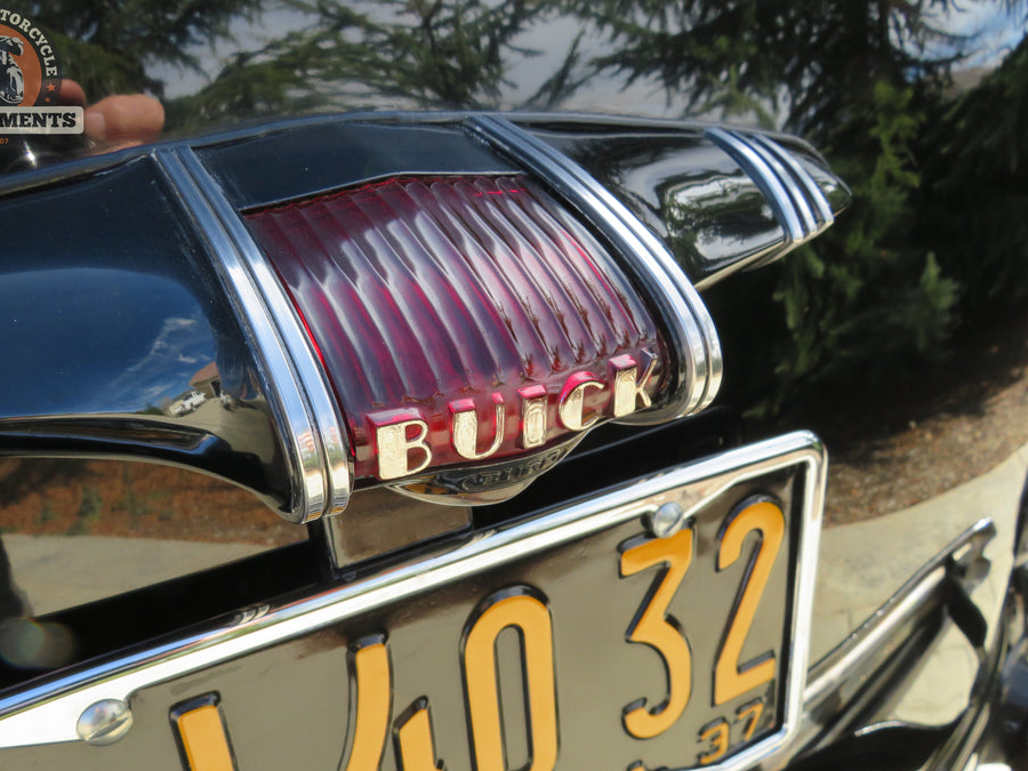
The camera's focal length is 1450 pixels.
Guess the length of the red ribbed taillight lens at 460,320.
6.2 in.
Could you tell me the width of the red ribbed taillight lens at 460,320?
4.4 in.
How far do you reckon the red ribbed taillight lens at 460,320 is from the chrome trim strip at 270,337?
2.7 in.
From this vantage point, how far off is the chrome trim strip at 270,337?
18.6 in.
